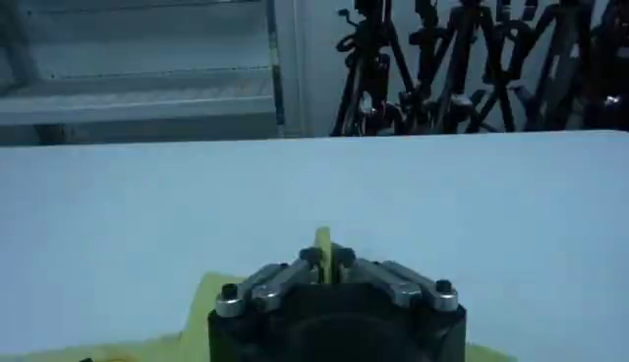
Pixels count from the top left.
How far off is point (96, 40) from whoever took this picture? 1.10 m
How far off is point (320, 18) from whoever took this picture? 1.23 m
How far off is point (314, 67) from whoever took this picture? 1.31 m
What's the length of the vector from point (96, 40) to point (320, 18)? 0.79 m
